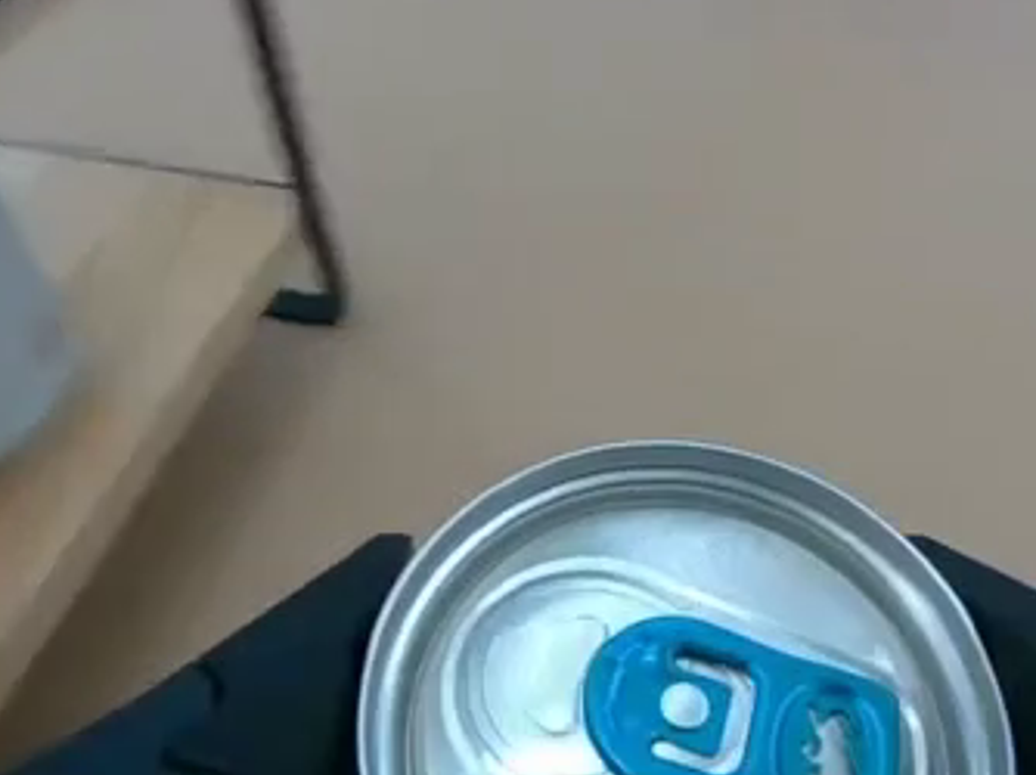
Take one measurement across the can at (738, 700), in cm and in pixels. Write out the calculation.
Actual span ≈ 5.0 cm
Edges: (361, 700), (1000, 700)
Span in pixels = 1000 - 361 = 639 px
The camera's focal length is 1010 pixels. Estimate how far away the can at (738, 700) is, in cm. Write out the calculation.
Depth = focal length · actual span / span in pixels = 1010 · 5.0 / 639 = 7.9 cm
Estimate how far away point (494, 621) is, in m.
0.084
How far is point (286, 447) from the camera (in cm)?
28.8
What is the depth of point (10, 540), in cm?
20.5
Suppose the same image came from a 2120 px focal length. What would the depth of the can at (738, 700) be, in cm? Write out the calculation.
Depth = focal length · actual span / span in pixels = 2120 · 5.0 / 639 = 16.6 cm
